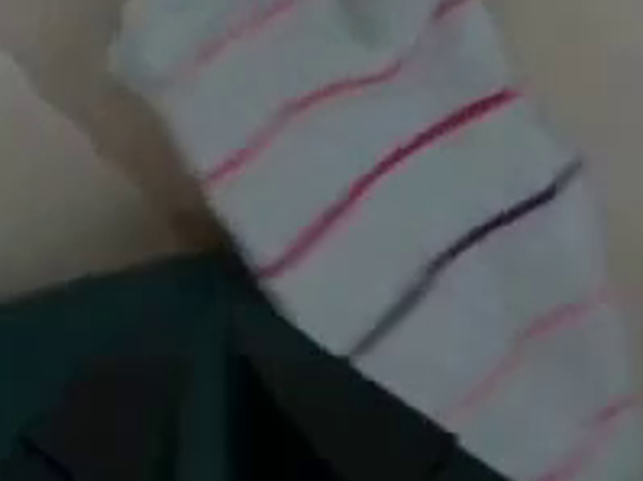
1. Estimate how far the small striped sock at pixel x=415, y=195 lies from pixel x=512, y=405 in the physical scene. Give it in centimeters. A rough figure will do. Don't use digits.
four centimetres
2. How far does the camera sit from the small striped sock at pixel x=415, y=195 (centimeters)? A rough figure will do. Don't use digits.
twenty-one centimetres
3. Tell me how far into the scene pixel x=512, y=405 sits, measured from the camera. Give it in centimeters. A rough figure will do. Don't use digits.
twenty-one centimetres
4. How long would a straight line from pixel x=421, y=182 to pixel x=528, y=311 be (centimeters)? A rough figure will do. Don't use digits.
three centimetres
5. If I'm looking through this camera, how far away is pixel x=208, y=356 (centimeters)? A rough figure will do. Don't use digits.
twenty centimetres
6. Say how far pixel x=237, y=43 is from pixel x=208, y=356. Give it in centimeters. A rough figure will do. Don't use digits.
six centimetres
7. How much distance lies between pixel x=402, y=214 and pixel x=53, y=330, point to point (centimeters)? A rough figure will do. Don't use digits.
seven centimetres
